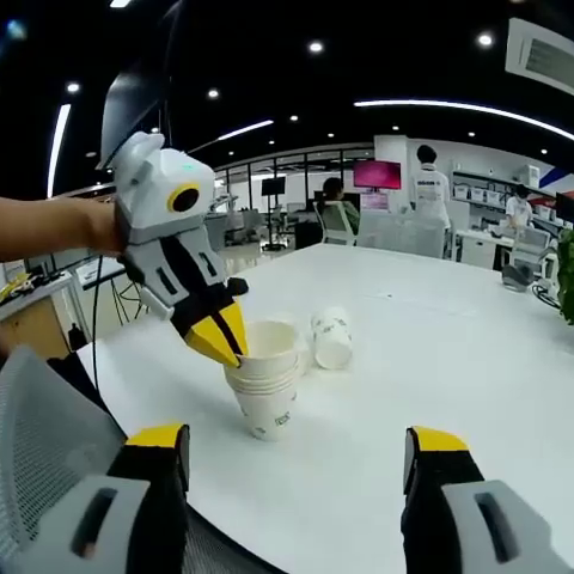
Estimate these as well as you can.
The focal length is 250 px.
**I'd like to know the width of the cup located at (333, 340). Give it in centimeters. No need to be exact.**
5 centimeters

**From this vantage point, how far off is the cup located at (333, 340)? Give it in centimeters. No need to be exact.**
35 centimeters

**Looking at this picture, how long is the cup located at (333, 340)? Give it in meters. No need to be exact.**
0.10 meters

